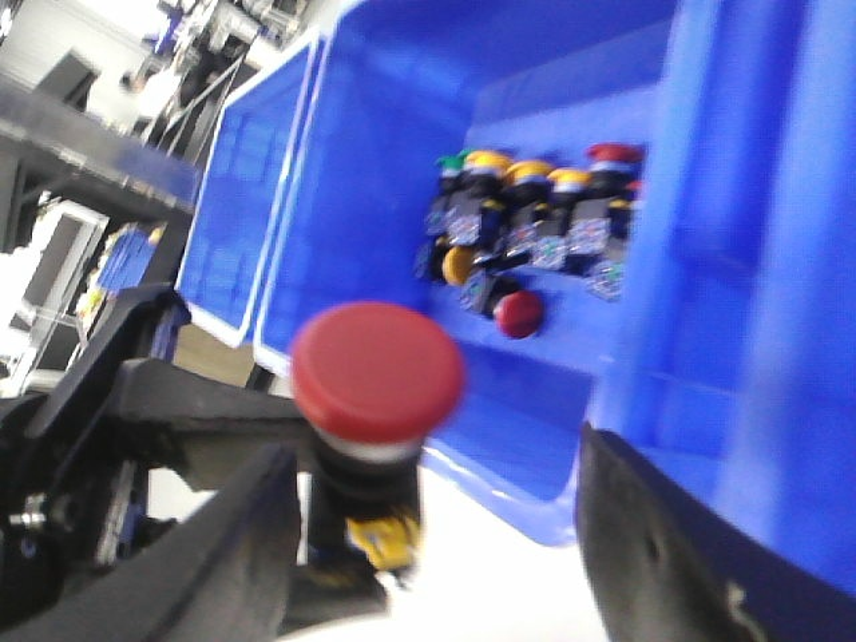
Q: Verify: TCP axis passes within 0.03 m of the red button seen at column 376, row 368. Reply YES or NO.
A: YES
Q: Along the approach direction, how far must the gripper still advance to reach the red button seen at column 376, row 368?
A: About 26 mm
